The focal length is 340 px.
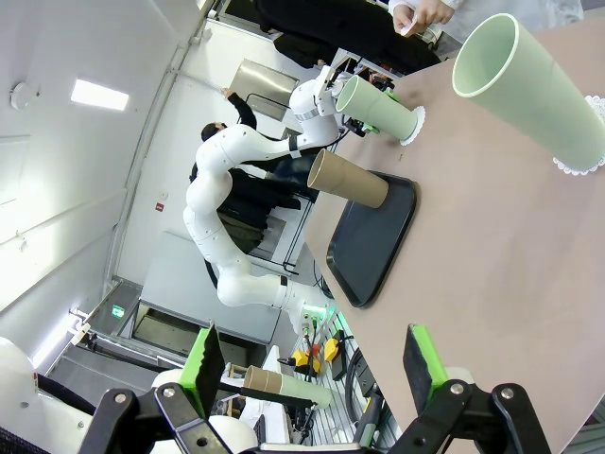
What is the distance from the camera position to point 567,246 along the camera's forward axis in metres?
0.26

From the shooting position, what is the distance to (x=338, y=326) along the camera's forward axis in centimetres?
104.0

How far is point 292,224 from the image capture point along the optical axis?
14.929ft

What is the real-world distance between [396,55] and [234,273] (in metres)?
2.12

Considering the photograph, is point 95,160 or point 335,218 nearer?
point 335,218

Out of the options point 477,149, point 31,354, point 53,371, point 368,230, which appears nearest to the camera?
point 477,149

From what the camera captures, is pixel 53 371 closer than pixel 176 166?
Yes

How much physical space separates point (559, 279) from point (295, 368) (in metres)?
0.94

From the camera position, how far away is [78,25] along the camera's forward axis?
1660mm

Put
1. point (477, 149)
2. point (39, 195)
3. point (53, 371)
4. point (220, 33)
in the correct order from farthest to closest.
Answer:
point (220, 33)
point (53, 371)
point (39, 195)
point (477, 149)

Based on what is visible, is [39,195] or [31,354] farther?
[31,354]

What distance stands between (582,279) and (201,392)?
12.28 inches

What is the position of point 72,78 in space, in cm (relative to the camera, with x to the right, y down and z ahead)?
(-171.3, -115.0, 191.3)

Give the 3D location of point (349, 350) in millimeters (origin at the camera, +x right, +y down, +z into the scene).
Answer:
(124, 324, 927)

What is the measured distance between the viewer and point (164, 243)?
4.36 m

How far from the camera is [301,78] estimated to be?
4250mm

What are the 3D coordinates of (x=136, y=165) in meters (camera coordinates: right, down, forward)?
(-2.179, -0.898, 3.995)

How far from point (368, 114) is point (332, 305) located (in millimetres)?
679

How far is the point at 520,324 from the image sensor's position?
28.8 centimetres

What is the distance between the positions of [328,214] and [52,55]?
6.885 ft

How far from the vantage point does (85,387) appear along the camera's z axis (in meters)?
2.80

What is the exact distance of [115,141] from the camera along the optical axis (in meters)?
3.17

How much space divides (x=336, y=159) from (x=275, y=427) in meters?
0.88
